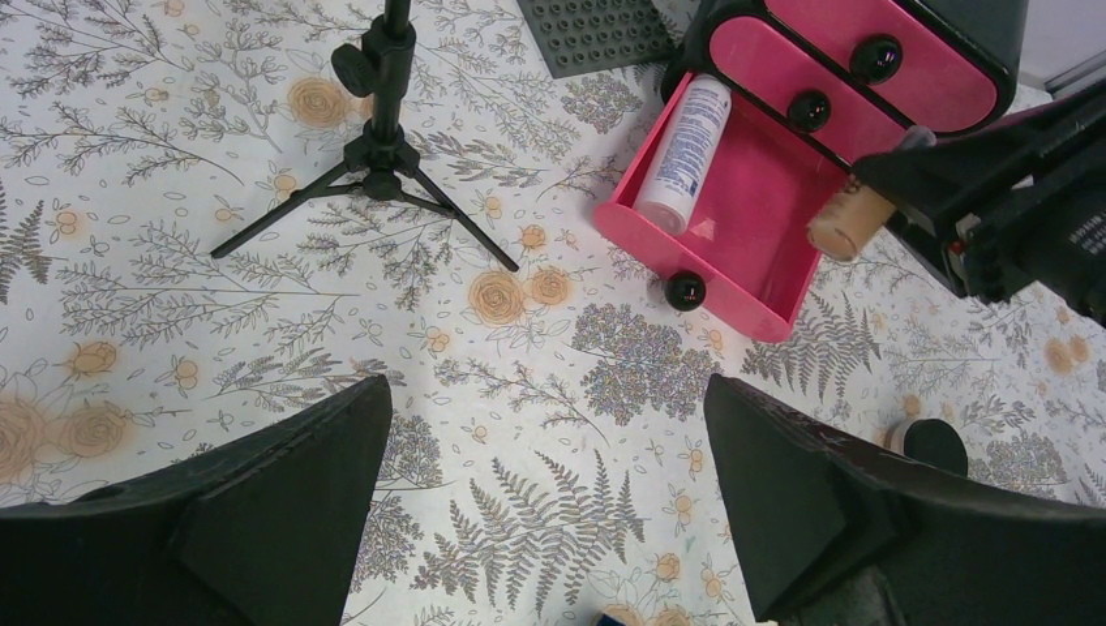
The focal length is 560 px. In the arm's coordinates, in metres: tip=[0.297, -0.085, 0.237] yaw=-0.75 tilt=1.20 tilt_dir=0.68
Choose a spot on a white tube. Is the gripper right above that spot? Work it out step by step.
White tube: at (665, 196)
Spot straight below the gripper: (428, 450)
Gap right in the image ≈ 0.149 m
Gap up in the image ≈ 0.178 m
Image right, in the arm's axes = (cos(yaw), sin(yaw)) = (cos(-0.75), sin(-0.75)) = (0.732, -0.682)
Image up, in the arm's axes = (-sin(yaw), cos(yaw)) = (0.682, 0.732)
Move = gap right × image right + gap up × image up = 0.149 × (0.732, -0.682) + 0.178 × (0.682, 0.732) = (0.230, 0.029) m
Target = tip + move = (0.297, -0.085) + (0.230, 0.029) = (0.527, -0.056) m
Distance to move = √(0.230² + 0.029²) = 0.232 m
Lined up (within 0.02 m)? 0.232 ≥ 0.02, so no
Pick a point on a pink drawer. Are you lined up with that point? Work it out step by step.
Pink drawer: at (938, 78)
Spot straight below the gripper: (428, 450)
Gap right in the image ≈ 0.292 m
Gap up in the image ≈ 0.234 m
Image right, in the arm's axes = (cos(yaw), sin(yaw)) = (cos(-0.75), sin(-0.75)) = (0.732, -0.682)
Image up, in the arm's axes = (-sin(yaw), cos(yaw)) = (0.682, 0.732)
Move = gap right × image right + gap up × image up = 0.292 × (0.732, -0.682) + 0.234 × (0.682, 0.732) = (0.373, -0.028) m
Target = tip + move = (0.297, -0.085) + (0.373, -0.028) = (0.670, -0.113) m
Distance to move = √(0.373² + (-0.028)²) = 0.374 m
Lined up (within 0.02 m)? 0.374 ≥ 0.02, so no
